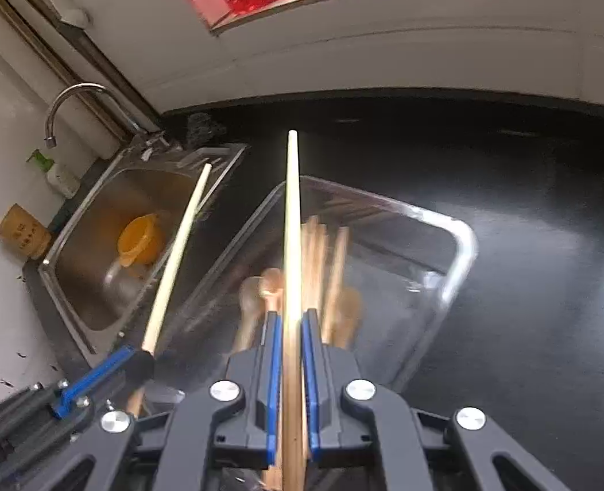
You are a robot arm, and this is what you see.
- the tray @ [463, 251] z distance from camera (m): 0.225
- the spot at pixel [270, 109] z distance from camera (m): 0.499
- the spot at pixel [225, 185] z distance from camera (m): 0.480
